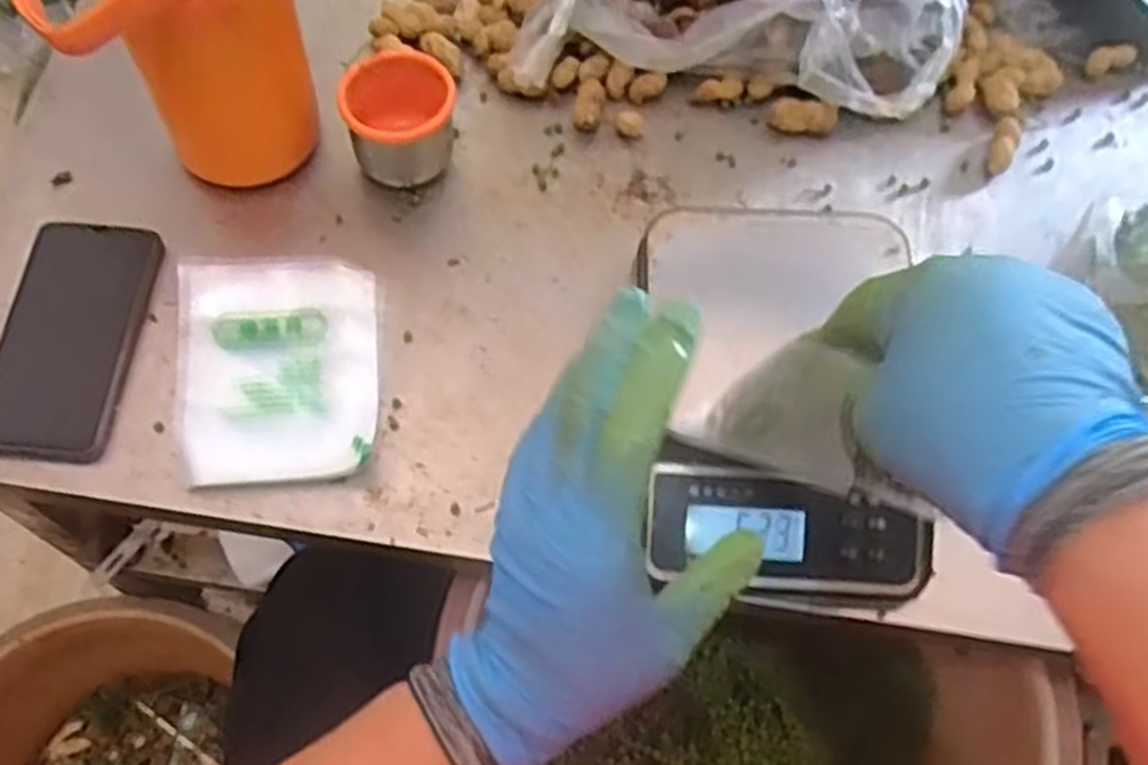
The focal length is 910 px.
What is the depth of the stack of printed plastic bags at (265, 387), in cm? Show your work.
Opposite edges: (277, 260), (277, 482)
Physical size ≈ 12.8 cm
Size in the image = 482 − 260 = 222 px
Depth = focal length × physical size / size in the image = 910 × 12.8 / 222 = 52.5 cm
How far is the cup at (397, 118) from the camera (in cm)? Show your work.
Opposite edges: (397, 48), (397, 189)
Physical size ≈ 8.8 cm
Size in the image = 189 − 48 = 141 px
Depth = focal length × physical size / size in the image = 910 × 8.8 / 141 = 56.8 cm
